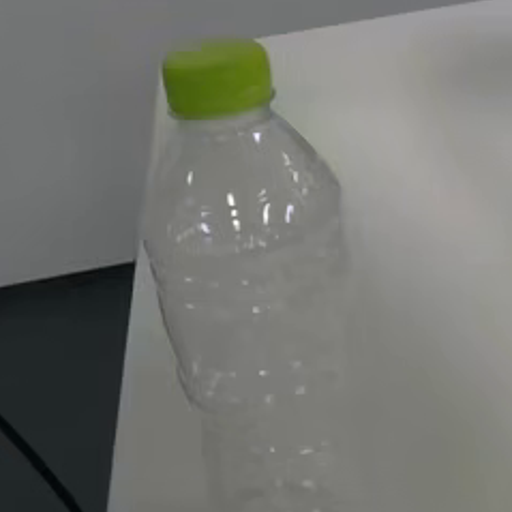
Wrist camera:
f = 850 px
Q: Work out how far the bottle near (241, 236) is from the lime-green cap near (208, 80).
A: around 4 cm
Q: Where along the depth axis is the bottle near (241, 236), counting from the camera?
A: around 24 cm
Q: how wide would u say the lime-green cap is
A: around 3 cm
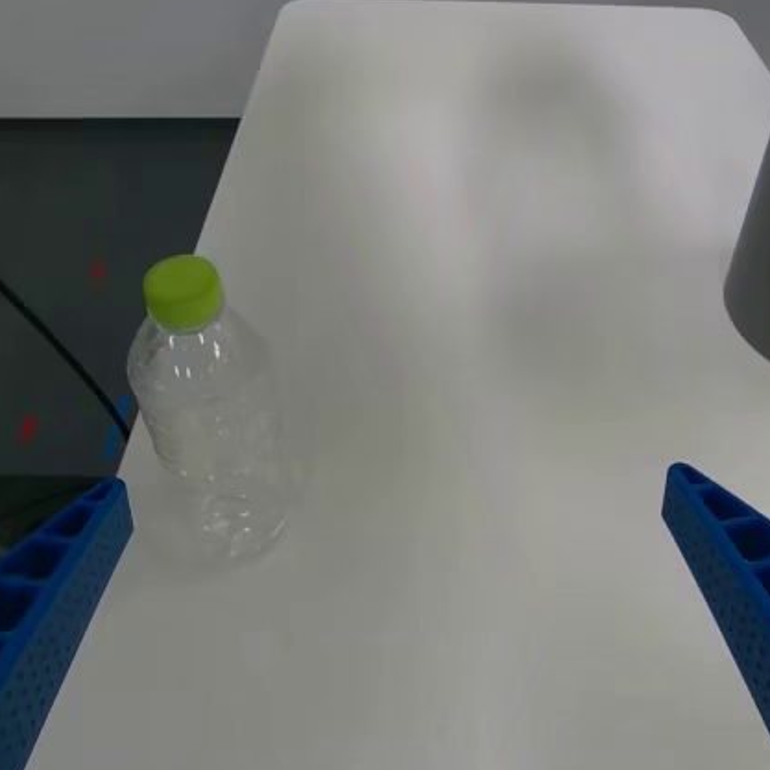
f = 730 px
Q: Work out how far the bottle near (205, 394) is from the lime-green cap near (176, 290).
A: around 5 cm
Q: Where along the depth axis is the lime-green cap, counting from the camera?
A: around 29 cm
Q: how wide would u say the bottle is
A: around 6 cm
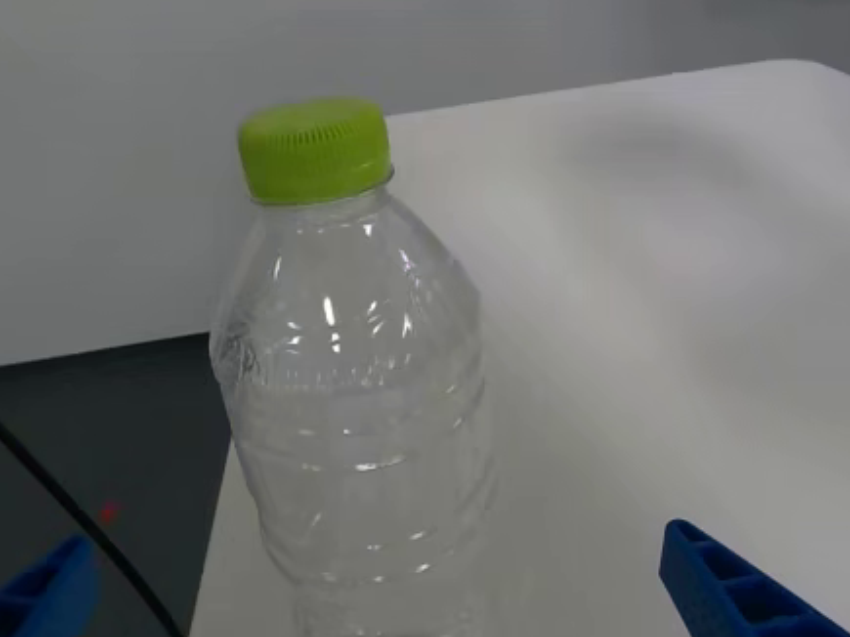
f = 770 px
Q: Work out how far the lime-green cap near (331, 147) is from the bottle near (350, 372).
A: around 4 cm
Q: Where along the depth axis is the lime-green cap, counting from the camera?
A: around 15 cm
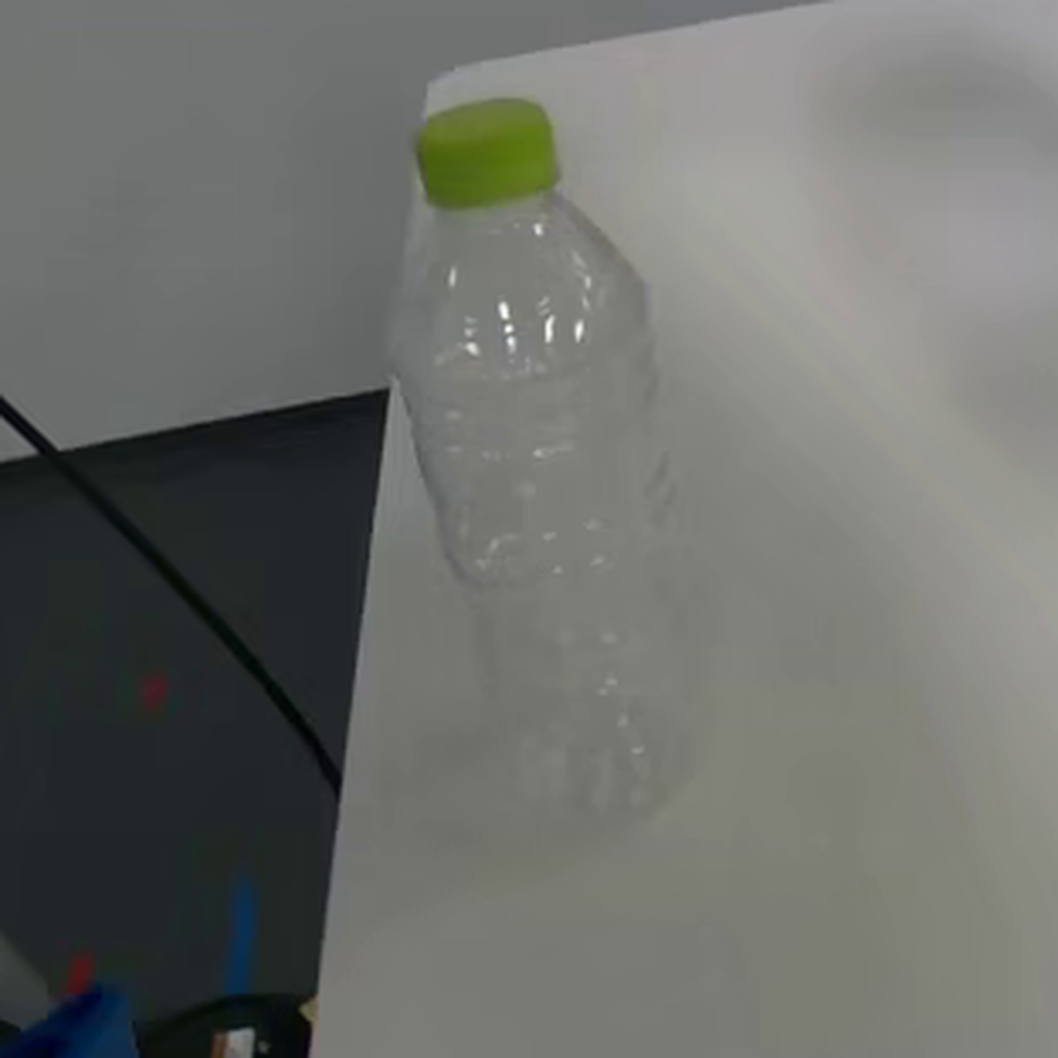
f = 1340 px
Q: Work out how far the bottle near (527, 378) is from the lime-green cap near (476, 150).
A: around 5 cm
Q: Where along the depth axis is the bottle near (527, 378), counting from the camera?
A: around 30 cm
